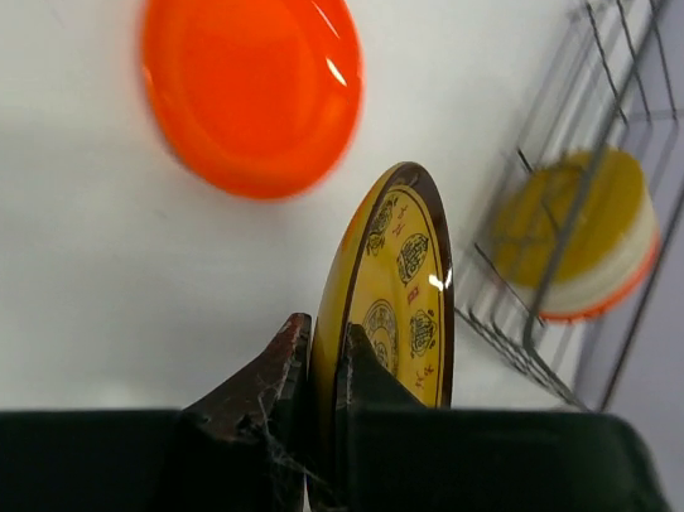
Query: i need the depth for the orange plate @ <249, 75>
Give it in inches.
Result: 11.8 inches
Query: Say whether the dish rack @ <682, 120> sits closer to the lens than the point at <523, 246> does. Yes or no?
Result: no
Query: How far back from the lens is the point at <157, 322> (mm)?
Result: 289 millimeters
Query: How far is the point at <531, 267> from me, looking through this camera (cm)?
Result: 44.7 centimeters
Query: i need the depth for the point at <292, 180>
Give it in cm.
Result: 32.7 centimeters
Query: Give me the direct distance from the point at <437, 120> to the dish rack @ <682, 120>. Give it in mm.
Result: 491 millimeters
